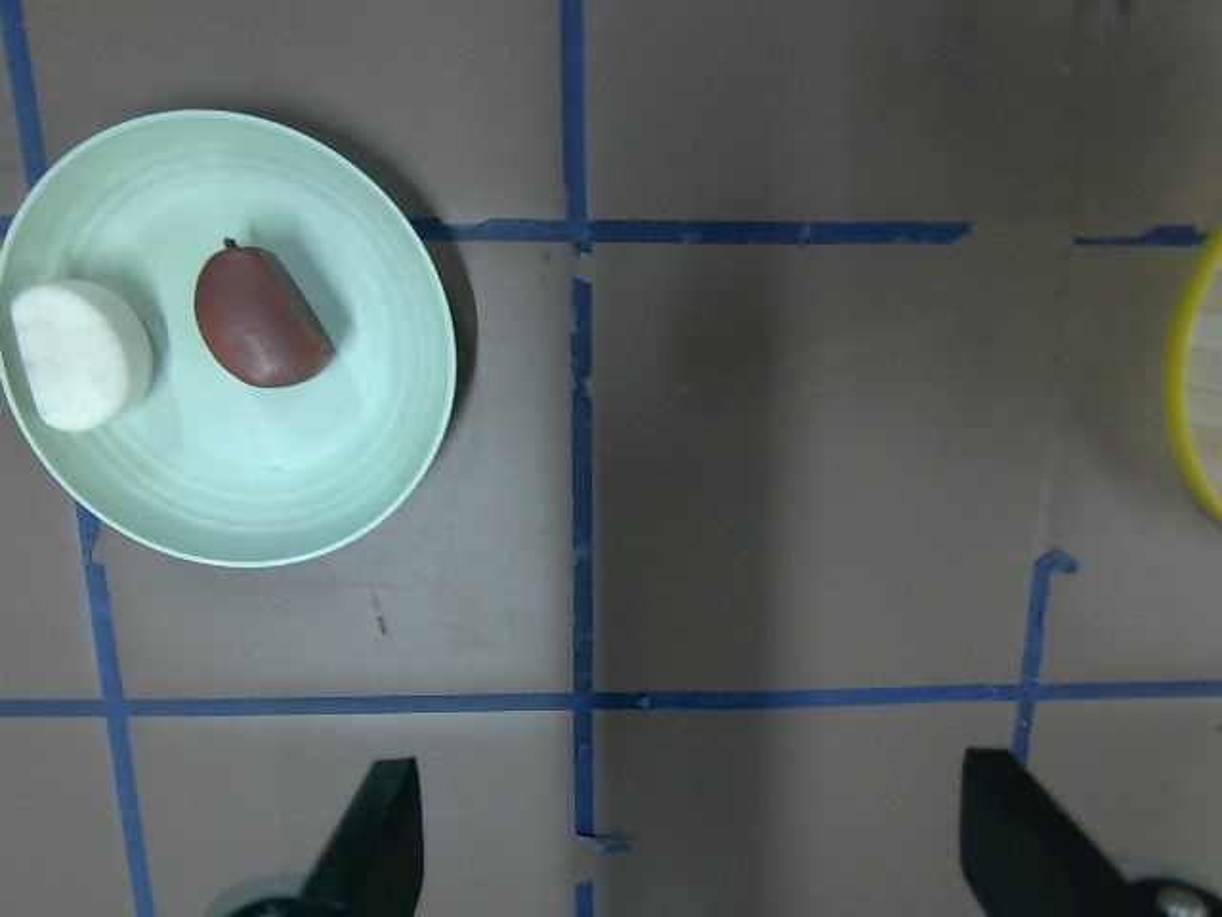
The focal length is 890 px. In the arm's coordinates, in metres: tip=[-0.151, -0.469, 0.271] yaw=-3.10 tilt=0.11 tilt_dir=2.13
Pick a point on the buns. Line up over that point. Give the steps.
Buns: pixel (81, 354)
Where the gripper would land: (614, 460)
Gap right in the picture ~ -0.229 m
Gap up in the picture ~ 0.063 m
Picture right, in the arm's axes = (cos(yaw), sin(yaw)) = (cos(-3.10), sin(-3.10)) = (-0.999, -0.042)
Picture up, in the arm's axes = (-sin(yaw), cos(yaw)) = (0.042, -0.999)
Move = gap right * picture right + gap up * picture up = -0.229 * (-0.999, -0.042) + 0.063 * (0.042, -0.999) = (0.231, -0.053) m
New position = tip + move = (-0.151, -0.469) + (0.231, -0.053) = (0.080, -0.522) m
Distance to move = sqrt(0.231**2 + (-0.053)**2) = 0.237 m
Lined up before the move (within 0.02 m)? 0.237 >= 0.02, so no
